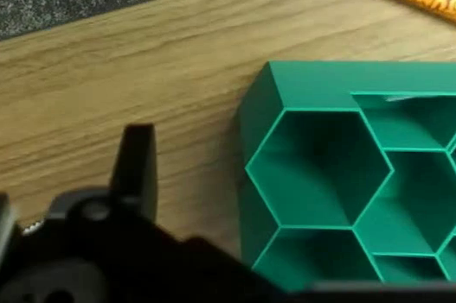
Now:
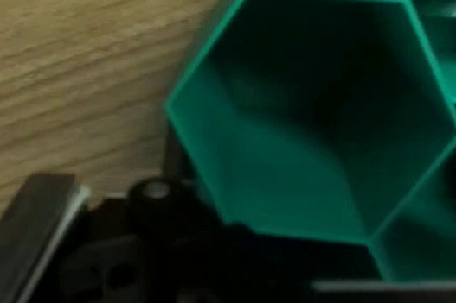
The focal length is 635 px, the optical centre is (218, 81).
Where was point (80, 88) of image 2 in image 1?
[170, 130]
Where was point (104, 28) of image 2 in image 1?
[188, 93]
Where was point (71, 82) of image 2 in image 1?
[164, 126]
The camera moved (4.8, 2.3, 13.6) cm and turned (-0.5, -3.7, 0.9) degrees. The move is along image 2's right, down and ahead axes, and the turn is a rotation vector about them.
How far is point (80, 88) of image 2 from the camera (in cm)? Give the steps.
Same point in image 1: (170, 130)
Lens distortion: small
Without the rotation = (170, 130) rotated by (0.5, 3.7, -0.9) degrees = (212, 125)
Shift in x = 212 − 80 = 132 px
Pixels from centre = 212 − 218 = -6 px
Depth = (focal length × move right − pixels from centre × move ahead) / shift = (635 × 4.8 − (-6) × 13.6) / 132 = (3048 − (-81.6)) / 132 = 3129.6 / 132 = 23.7 cm
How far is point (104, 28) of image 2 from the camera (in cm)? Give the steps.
Same point in image 1: (188, 93)
Lens distortion: small
Without the rotation = (188, 93) rotated by (0.5, 3.7, -0.9) degrees = (229, 88)
Shift in x = 229 − 104 = 125 px
Pixels from centre = 229 − 218 = 11 px
Depth = (focal length × move right − pixels from centre × move ahead) / shift = (635 × 4.8 − 11 × 13.6) / 125 = (3048 − 149.6) / 125 = 2898.4 / 125 = 23.2 cm
